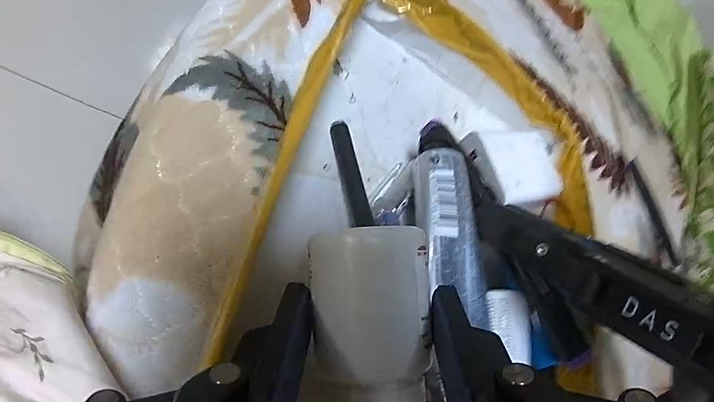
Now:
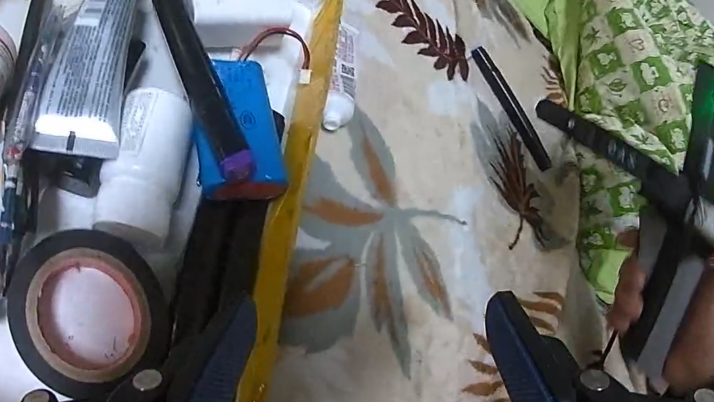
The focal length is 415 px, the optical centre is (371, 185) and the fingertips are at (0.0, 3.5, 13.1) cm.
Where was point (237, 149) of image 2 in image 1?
[582, 350]
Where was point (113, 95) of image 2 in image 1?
[482, 307]
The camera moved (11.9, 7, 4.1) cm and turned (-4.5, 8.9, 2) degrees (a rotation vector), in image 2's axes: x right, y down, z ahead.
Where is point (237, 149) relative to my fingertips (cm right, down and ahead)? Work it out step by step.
Match in image 1: (582, 350)
Lens distortion: too large to triangulate
Depth by eye ≈ 14.9 cm
Right of the camera ≈ -5.0 cm
Down from the camera ≈ -1.3 cm
From the fingertips = (right, down, depth) - fingertips = (-5.0, -1.3, 14.9) - (0.0, 3.5, 13.1) = (-5.0, -4.8, 1.8) cm
Between the fingers? no
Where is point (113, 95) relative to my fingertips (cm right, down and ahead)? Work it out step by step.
Match in image 1: (482, 307)
Lens distortion: too large to triangulate
Depth by eye ≈ 13.1 cm
Right of the camera ≈ -9.6 cm
Down from the camera ≈ -3.3 cm
From the fingertips = (right, down, depth) - fingertips = (-9.6, -3.3, 13.1) - (0.0, 3.5, 13.1) = (-9.6, -6.8, 0.0) cm
Between the fingers? no
